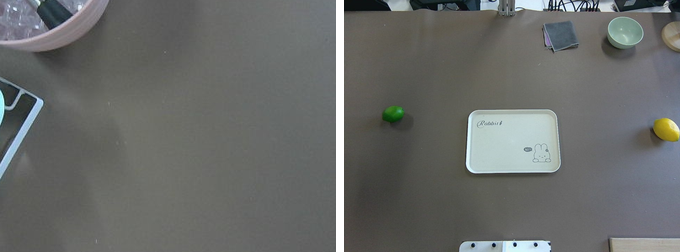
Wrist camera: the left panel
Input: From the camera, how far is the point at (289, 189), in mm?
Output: approximately 420 millimeters
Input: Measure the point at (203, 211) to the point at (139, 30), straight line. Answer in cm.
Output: approximately 23.1 centimeters
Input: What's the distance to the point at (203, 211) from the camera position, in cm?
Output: approximately 42.9 centimeters
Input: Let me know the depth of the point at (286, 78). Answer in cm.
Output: approximately 44.3 centimeters
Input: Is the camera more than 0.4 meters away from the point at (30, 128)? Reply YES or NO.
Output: YES
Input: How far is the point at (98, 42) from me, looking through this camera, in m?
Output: approximately 0.490 meters
